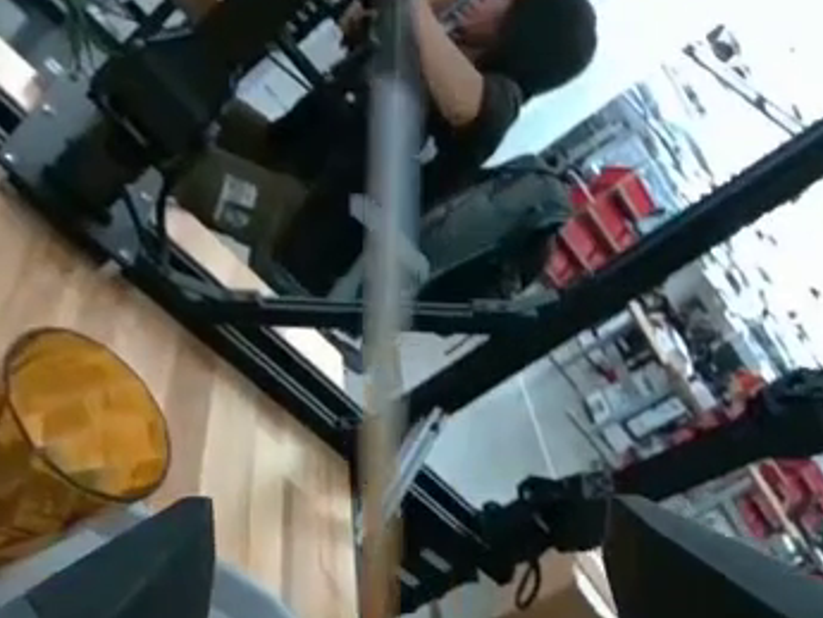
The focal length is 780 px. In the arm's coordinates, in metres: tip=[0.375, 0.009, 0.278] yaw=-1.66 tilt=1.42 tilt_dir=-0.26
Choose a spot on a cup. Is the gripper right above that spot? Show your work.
Cup: at (60, 380)
Spot straight below the gripper: below the image
Gap right in the image ~ -0.011 m
Gap up in the image ~ 0.235 m
Image right, in the arm's axes = (cos(yaw), sin(yaw)) = (cos(-1.66), sin(-1.66)) = (-0.089, -0.996)
Image up, in the arm's axes = (-sin(yaw), cos(yaw)) = (0.996, -0.089)
Move = gap right * image right + gap up * image up = -0.011 * (-0.089, -0.996) + 0.235 * (0.996, -0.089) = (0.235, -0.010) m
Goal = tip + move = (0.375, 0.009) + (0.235, -0.010) = (0.610, -0.001) m
Length of the move = sqrt(0.235**2 + (-0.010)**2) = 0.235 m
Lined up (within 0.02 m)? 0.235 >= 0.02, so no
